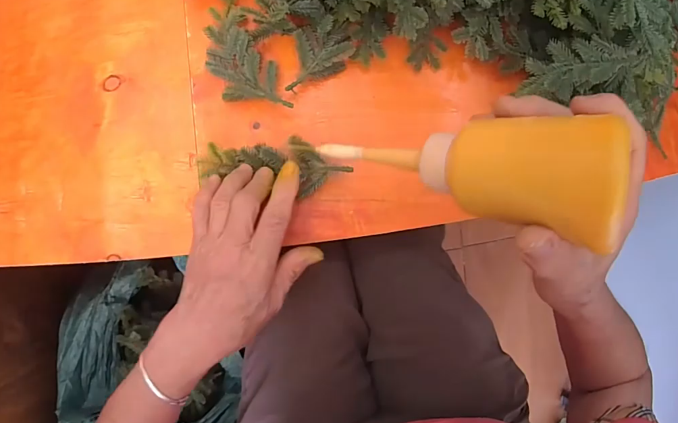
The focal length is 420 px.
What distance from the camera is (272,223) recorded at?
29.1cm

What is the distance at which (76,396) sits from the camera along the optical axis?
1.673 feet

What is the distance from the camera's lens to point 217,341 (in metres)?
0.29

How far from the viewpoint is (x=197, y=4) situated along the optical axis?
1.127 ft

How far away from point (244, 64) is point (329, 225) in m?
0.15

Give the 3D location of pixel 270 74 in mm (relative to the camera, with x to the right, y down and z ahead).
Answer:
(-54, -115, 334)

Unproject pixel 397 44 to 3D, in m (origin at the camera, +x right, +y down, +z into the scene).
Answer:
(0.058, -0.145, 0.349)

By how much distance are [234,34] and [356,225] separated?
7.39 inches

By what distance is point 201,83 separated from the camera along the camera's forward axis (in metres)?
0.34

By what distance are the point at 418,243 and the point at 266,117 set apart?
175 millimetres

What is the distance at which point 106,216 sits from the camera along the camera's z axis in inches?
12.77

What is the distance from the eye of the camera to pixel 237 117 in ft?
1.11

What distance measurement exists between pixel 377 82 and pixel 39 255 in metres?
0.35

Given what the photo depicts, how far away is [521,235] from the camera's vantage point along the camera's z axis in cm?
15.6

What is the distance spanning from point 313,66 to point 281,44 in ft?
0.15

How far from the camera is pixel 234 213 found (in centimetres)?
29.0

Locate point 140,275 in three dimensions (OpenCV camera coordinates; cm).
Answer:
(-30.3, 10.5, 59.1)
